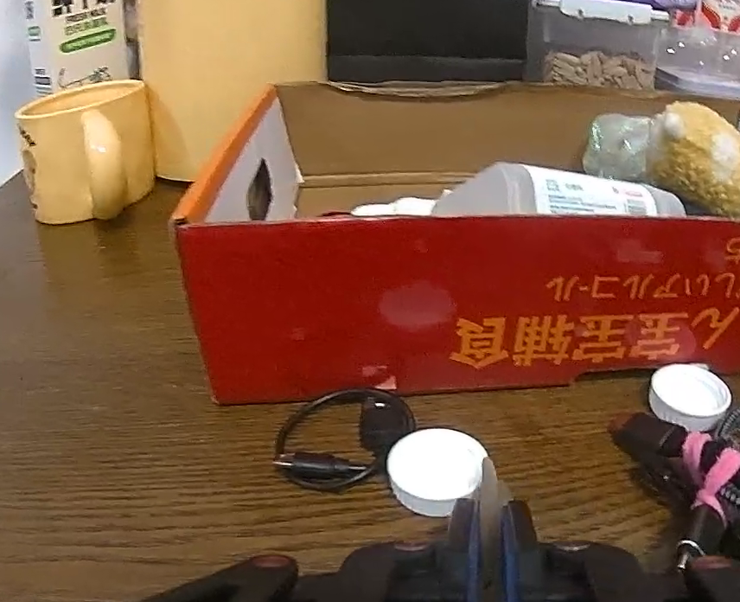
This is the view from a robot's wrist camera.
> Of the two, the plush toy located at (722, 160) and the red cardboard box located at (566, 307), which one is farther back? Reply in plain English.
Out of the plush toy located at (722, 160) and the red cardboard box located at (566, 307), the one further from the camera is the plush toy.
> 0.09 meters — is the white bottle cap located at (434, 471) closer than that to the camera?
No
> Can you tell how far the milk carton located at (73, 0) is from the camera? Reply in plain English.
Seen from the camera, the milk carton located at (73, 0) lies at a depth of 44.6 centimeters.
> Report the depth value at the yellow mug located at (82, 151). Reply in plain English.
The yellow mug located at (82, 151) lies at roughly 37.4 centimeters from the camera.
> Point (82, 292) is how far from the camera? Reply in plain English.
The camera is separated from point (82, 292) by 31.5 centimeters.
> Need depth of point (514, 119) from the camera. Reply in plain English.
The estimated depth of point (514, 119) from the camera is 39.6 centimeters.
